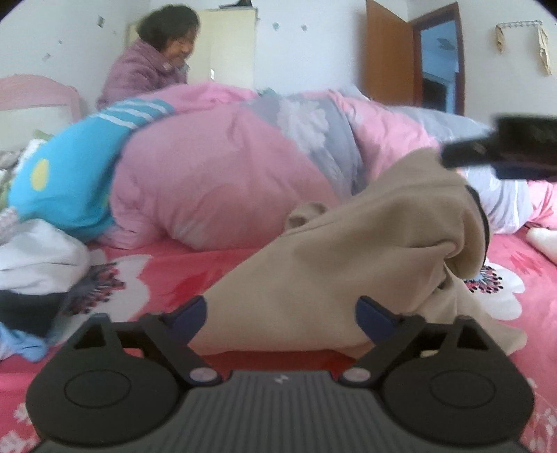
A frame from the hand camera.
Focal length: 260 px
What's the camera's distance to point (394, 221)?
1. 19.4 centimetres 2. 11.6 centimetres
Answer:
1.
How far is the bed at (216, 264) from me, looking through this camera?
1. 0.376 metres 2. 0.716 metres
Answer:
1.
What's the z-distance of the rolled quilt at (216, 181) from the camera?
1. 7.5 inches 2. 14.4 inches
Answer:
2.
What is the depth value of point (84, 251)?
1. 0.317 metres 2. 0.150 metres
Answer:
1.
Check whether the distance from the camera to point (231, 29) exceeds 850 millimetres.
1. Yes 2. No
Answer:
1.
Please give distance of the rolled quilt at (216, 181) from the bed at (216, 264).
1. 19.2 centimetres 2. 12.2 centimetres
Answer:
2.
